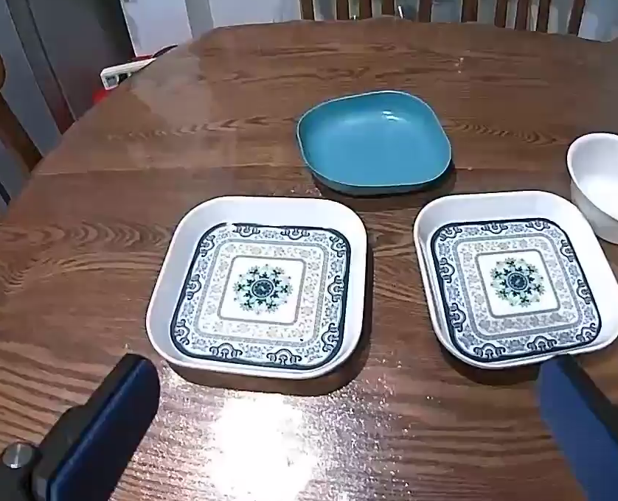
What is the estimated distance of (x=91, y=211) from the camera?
39.8 cm

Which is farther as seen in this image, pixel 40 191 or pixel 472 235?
pixel 40 191

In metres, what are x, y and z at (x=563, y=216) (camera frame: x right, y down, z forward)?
(0.209, -0.026, 0.330)

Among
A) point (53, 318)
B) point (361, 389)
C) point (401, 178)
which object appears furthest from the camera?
point (401, 178)

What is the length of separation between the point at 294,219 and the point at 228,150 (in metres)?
0.123

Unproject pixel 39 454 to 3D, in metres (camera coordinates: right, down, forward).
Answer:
(-0.053, 0.040, 0.070)

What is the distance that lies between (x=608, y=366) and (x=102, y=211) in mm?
441

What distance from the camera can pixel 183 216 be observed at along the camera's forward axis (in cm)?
38.2

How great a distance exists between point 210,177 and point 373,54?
10.95 inches

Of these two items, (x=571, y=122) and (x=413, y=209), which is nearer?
(x=413, y=209)

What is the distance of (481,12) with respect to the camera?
113.2cm

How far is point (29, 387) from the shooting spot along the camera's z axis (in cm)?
28.8

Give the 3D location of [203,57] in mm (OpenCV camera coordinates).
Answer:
(-149, -262, 569)

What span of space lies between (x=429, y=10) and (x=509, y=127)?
849mm

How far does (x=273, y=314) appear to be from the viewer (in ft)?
1.021

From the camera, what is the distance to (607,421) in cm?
7.2

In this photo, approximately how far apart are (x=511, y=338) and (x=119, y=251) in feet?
1.035

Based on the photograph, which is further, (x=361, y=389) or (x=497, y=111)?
(x=497, y=111)

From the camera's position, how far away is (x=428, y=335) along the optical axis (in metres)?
0.292

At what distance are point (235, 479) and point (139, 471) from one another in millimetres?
64

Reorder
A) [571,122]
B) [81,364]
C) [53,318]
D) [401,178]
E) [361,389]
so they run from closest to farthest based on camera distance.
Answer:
[361,389] → [81,364] → [53,318] → [401,178] → [571,122]

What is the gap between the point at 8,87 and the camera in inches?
38.24

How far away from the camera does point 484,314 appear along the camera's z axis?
11.57 inches
